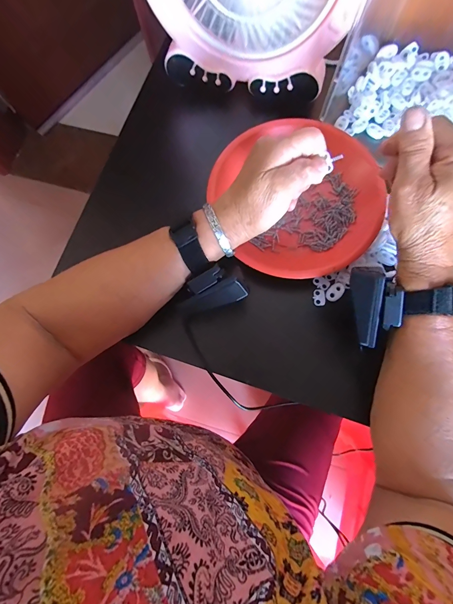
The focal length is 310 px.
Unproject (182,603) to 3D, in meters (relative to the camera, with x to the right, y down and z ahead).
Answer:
(-0.024, 0.165, 0.169)

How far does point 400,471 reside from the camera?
26.4 cm

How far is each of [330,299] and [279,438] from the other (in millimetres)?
296

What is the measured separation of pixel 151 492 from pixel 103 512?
0.124ft

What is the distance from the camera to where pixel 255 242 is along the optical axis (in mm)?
363

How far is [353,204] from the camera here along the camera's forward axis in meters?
0.36

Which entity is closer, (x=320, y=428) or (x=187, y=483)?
(x=187, y=483)

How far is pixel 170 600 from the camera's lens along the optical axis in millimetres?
173

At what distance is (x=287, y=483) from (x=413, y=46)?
63.2 centimetres

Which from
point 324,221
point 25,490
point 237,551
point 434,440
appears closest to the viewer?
point 25,490

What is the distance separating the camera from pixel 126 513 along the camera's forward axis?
8.29 inches

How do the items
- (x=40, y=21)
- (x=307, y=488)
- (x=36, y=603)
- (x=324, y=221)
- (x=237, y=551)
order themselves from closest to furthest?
(x=36, y=603), (x=237, y=551), (x=324, y=221), (x=307, y=488), (x=40, y=21)

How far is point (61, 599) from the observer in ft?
0.53

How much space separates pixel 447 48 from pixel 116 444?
1.866 ft

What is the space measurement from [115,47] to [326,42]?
149.6 centimetres

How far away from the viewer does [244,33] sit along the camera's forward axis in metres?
0.36

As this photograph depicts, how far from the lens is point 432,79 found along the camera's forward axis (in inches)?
14.96

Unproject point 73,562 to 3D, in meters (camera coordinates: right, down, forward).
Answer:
(-0.087, 0.149, 0.176)

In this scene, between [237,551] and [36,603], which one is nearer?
[36,603]

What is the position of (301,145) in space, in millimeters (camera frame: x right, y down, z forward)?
(64, -132, 260)

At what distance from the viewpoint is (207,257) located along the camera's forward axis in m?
0.29

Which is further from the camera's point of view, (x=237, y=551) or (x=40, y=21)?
(x=40, y=21)

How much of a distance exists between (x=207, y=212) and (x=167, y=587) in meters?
0.27
